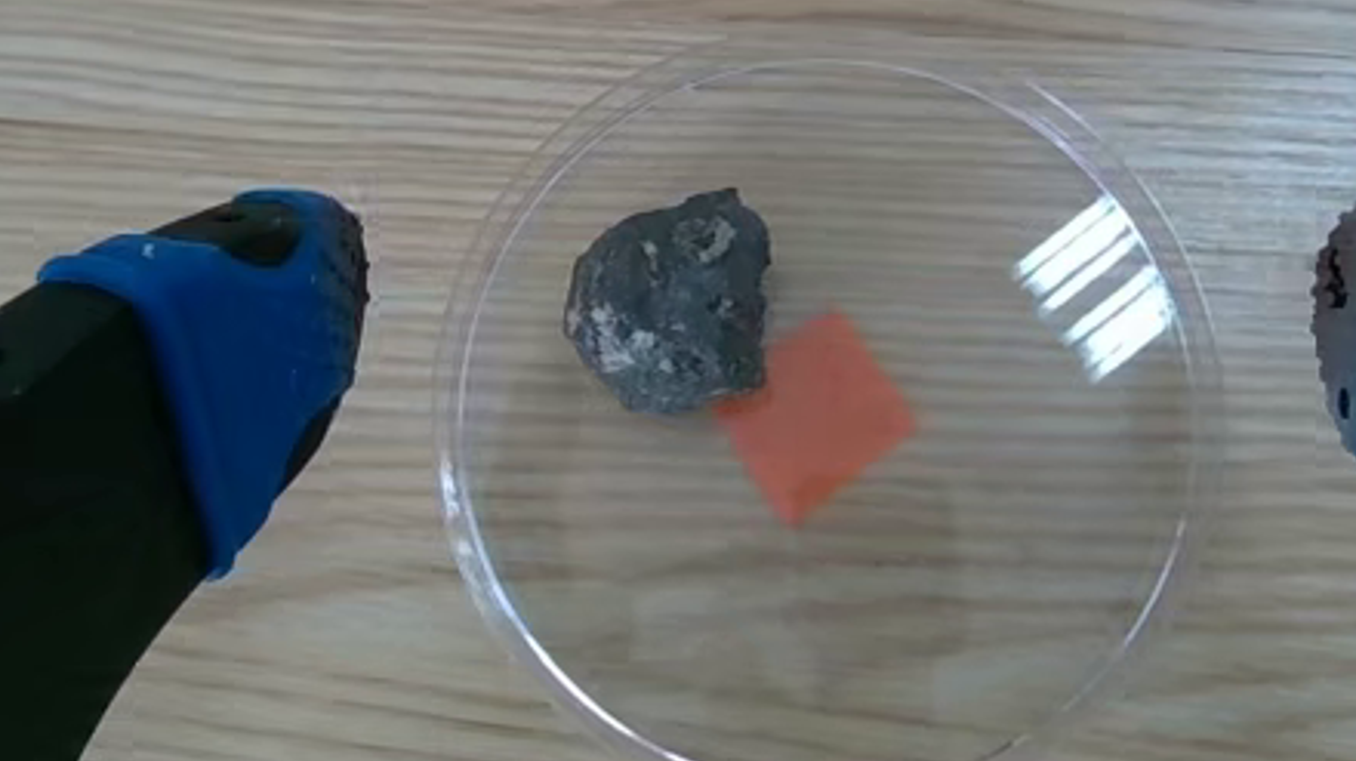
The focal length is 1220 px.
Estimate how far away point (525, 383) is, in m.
0.161
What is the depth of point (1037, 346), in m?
0.156
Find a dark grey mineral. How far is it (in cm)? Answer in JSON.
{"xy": [667, 300], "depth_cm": 15.5}
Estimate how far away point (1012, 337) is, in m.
0.157
